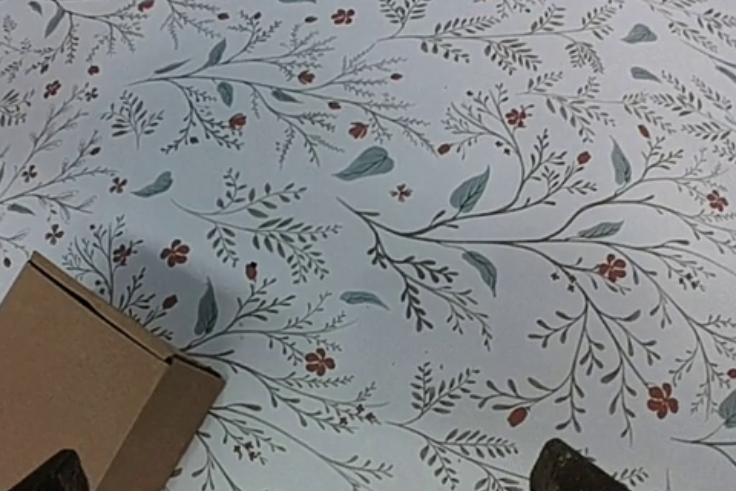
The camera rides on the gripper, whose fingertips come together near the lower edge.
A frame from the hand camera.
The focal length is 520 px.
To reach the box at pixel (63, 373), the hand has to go left.
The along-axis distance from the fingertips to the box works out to 9.9 centimeters.
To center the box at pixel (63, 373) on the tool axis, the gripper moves 10.7 centimeters left and 6.6 centimeters down.
